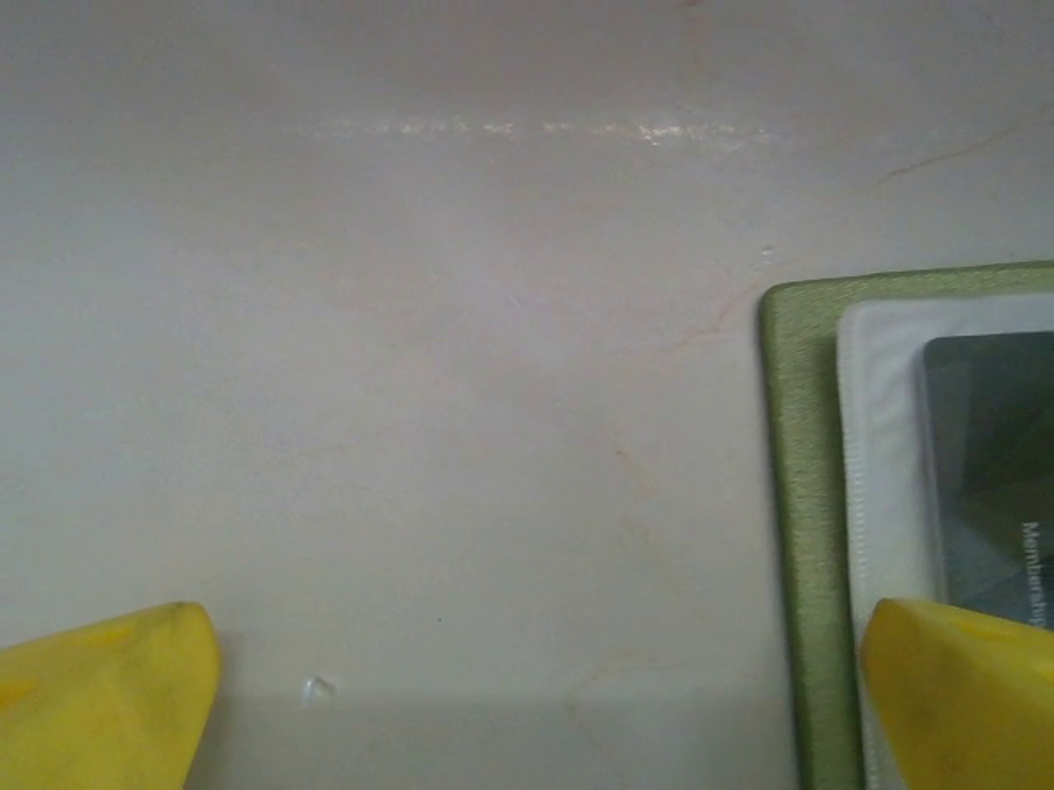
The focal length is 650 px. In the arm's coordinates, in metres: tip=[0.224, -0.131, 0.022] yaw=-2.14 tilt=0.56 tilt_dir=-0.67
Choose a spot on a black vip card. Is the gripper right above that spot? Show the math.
Black vip card: pixel (988, 446)
Going straight down, the gripper lands at: (535, 619)
Error right in the image ≈ 0.071 m
Error up in the image ≈ 0.026 m
Image right, in the arm's axes = (cos(yaw), sin(yaw)) = (cos(-2.14), sin(-2.14)) = (-0.539, -0.842)
Image up, in the arm's axes = (-sin(yaw), cos(yaw)) = (0.842, -0.539)
Move = error right * image right + error up * image up = 0.071 * (-0.539, -0.842) + 0.026 * (0.842, -0.539) = (-0.016, -0.074) m
Target = tip + move = (0.224, -0.131) + (-0.016, -0.074) = (0.208, -0.205) m
Distance to move = sqrt((-0.016)^2 + (-0.074)^2) = 0.076 m
Lined up (within 0.02 m)? 0.076 >= 0.02, so no
